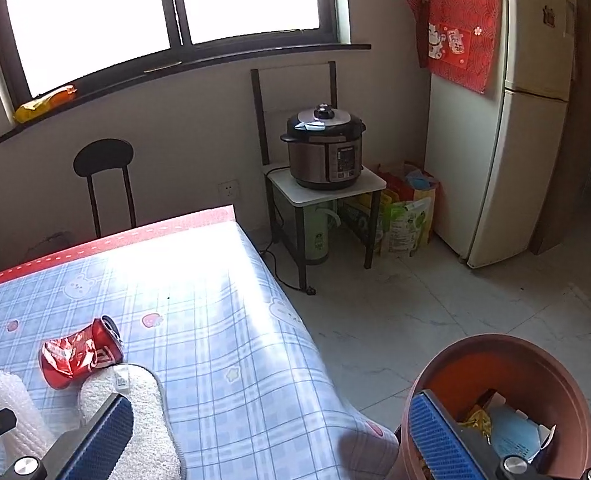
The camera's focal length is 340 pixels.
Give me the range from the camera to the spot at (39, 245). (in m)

It's roughly 1.195 m from the lens.

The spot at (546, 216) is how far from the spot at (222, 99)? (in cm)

Just about 164.2 cm.

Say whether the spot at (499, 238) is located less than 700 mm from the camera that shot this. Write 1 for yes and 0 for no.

0

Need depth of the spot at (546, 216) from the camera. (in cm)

Its depth is about 144.2 cm.

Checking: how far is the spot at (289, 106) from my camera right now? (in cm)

Somewhere near 138.8 cm.

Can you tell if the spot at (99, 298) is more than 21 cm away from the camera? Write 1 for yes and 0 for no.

1

